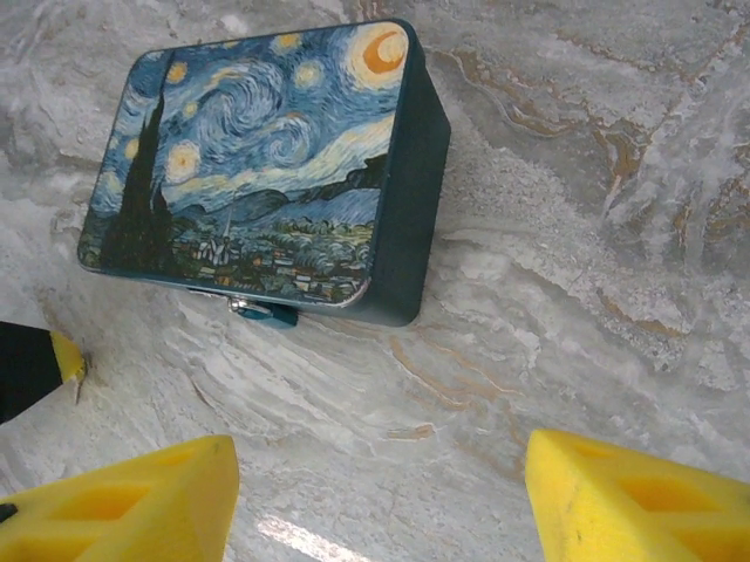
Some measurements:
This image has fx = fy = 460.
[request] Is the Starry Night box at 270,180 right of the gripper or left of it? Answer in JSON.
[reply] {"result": "left"}
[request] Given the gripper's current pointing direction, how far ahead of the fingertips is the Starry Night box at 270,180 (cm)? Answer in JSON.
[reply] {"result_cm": 13.3}
